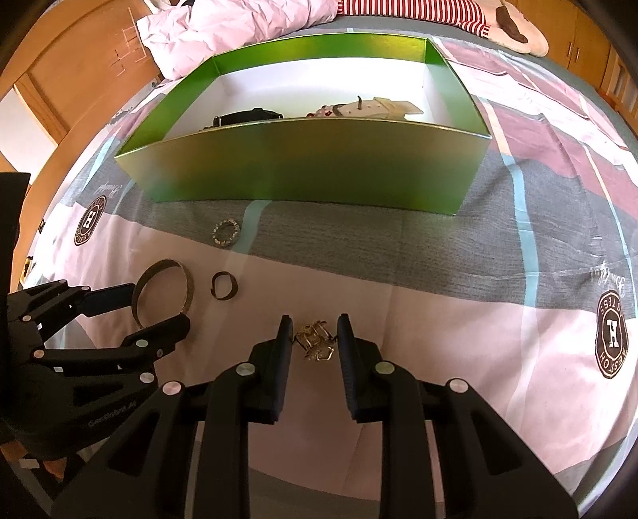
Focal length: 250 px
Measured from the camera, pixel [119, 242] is 7.6 inches away.
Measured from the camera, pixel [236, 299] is 5.9 inches away.
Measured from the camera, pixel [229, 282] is 6.1 inches away.
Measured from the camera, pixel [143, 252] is 7.1 inches away.
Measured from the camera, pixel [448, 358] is 4.5 inches away.
